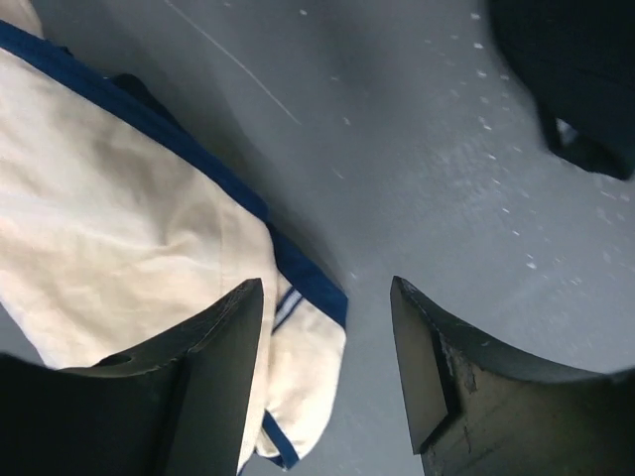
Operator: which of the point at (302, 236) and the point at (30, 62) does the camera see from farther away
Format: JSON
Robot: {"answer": "point at (302, 236)"}
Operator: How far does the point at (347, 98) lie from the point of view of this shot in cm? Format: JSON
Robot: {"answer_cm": 17.4}
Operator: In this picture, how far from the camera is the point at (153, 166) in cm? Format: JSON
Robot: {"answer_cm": 14.7}
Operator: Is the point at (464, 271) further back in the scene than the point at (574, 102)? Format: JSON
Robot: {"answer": true}
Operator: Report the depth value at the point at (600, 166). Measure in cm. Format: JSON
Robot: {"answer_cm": 17.5}
